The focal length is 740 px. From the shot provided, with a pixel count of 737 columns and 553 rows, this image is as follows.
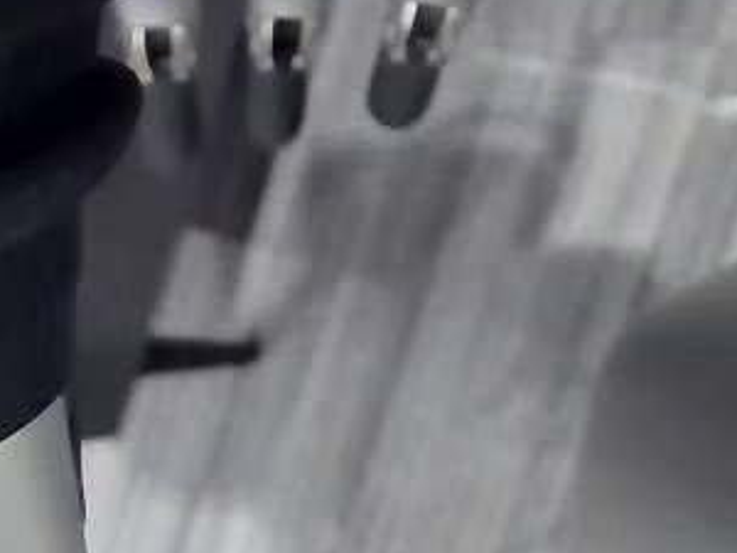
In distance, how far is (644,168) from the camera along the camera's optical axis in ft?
2.006

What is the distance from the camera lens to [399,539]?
640mm

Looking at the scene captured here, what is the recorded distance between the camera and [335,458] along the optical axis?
2.187ft

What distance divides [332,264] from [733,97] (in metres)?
0.345

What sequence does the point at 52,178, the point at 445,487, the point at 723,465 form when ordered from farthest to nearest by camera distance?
the point at 445,487, the point at 723,465, the point at 52,178

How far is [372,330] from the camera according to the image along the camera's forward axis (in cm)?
66.8

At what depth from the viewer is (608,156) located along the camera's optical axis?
2.040ft

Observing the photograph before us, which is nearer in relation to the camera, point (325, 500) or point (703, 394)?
point (703, 394)

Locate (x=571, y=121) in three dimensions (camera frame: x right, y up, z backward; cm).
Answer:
(16.5, 12.9, -63.3)

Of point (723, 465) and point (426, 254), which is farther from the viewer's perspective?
point (426, 254)

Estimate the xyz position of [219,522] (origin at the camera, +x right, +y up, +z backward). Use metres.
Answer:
(-0.142, -0.232, -0.696)

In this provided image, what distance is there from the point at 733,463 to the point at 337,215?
0.612 metres

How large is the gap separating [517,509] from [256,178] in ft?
1.247

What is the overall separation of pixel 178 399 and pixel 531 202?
0.384 meters

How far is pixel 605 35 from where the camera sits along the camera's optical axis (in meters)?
0.632

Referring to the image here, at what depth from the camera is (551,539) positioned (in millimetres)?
601

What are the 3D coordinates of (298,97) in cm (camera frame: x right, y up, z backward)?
(-1.6, 4.0, -16.5)

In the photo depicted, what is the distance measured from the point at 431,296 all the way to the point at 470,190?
97mm

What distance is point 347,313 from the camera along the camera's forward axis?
0.677 meters

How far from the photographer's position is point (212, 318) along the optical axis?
72.4 cm

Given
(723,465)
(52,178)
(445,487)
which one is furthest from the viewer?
(445,487)

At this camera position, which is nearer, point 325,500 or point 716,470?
point 716,470

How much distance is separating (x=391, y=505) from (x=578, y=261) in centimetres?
25.7
